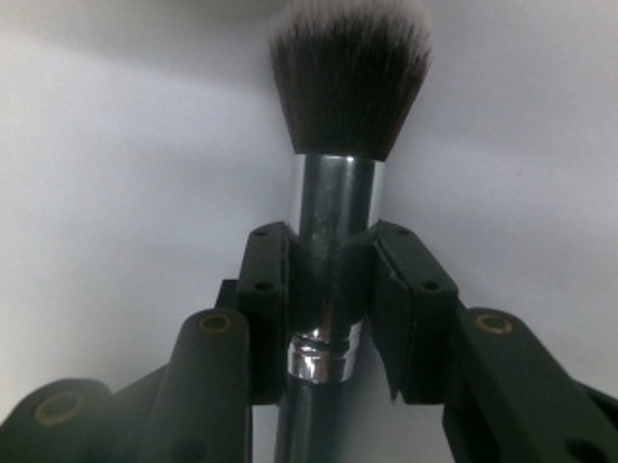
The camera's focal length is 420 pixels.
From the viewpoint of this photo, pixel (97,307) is 11.4 centimetres away.
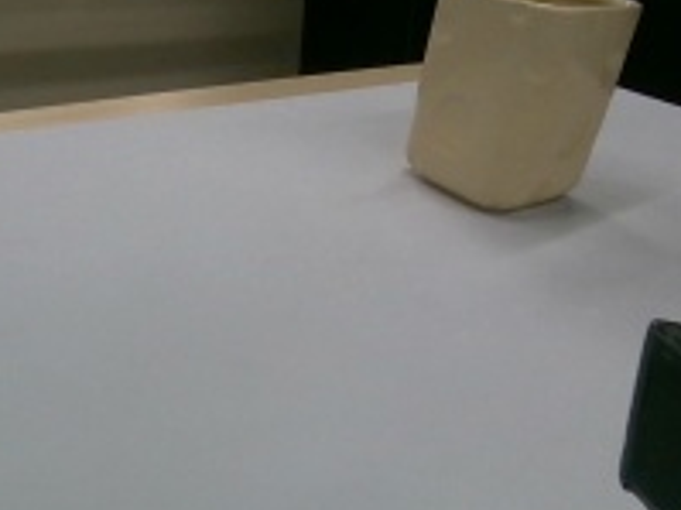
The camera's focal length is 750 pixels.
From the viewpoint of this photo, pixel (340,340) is 29.4 centimetres away.
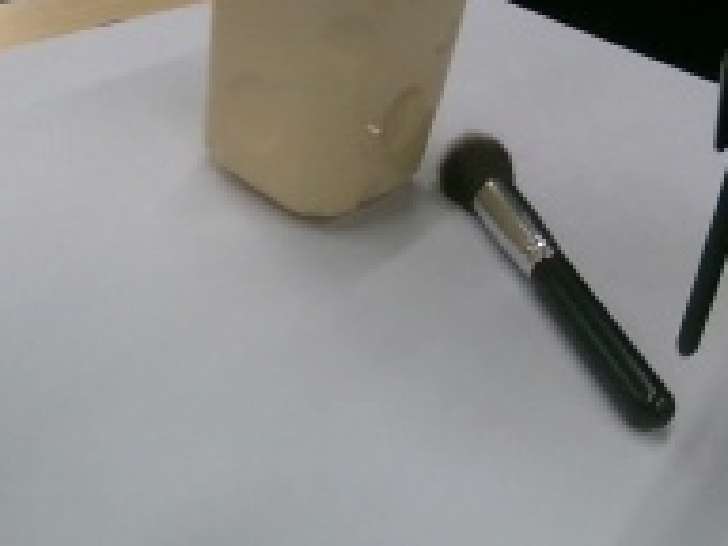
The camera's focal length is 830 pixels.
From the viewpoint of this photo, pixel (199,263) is 31.1 centimetres away.
